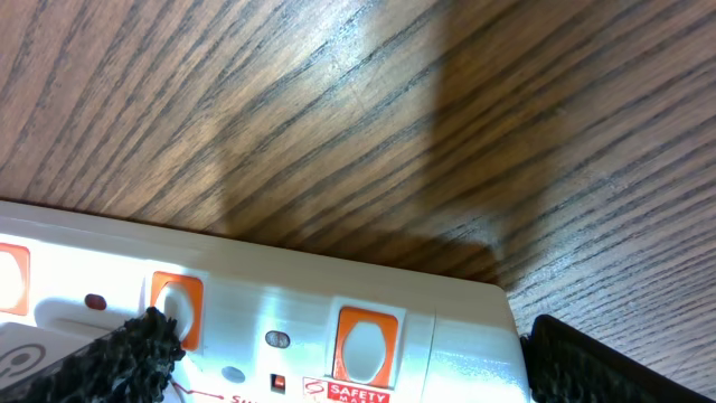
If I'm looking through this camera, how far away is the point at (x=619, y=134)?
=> I'd say 0.085 meters.
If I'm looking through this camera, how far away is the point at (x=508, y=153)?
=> I'd say 0.091 meters.
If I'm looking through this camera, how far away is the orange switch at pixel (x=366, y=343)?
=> I'd say 0.091 meters.
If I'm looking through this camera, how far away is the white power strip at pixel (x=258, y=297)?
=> I'd say 0.093 meters.
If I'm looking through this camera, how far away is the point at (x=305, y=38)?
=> I'd say 0.087 meters.
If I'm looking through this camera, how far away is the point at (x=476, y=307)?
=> I'd say 0.095 meters.
